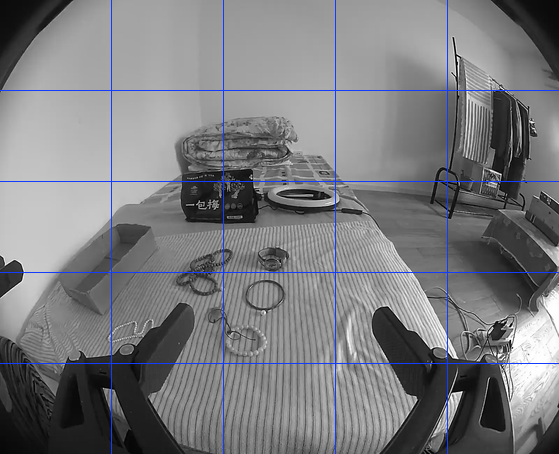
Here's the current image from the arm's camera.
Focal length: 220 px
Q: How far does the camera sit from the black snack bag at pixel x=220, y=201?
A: 23.9 inches
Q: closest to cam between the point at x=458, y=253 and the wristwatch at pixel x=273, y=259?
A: the wristwatch at pixel x=273, y=259
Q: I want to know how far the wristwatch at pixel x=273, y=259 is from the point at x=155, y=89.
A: 47.0 inches
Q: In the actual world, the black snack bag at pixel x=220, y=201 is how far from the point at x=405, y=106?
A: 74.3 inches
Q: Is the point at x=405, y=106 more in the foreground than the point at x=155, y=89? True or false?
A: false
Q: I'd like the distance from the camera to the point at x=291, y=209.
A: 26.0 inches
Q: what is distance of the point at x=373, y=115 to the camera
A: 58.8 inches
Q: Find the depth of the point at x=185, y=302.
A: 14.0 inches
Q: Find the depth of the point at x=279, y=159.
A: 51.5 inches
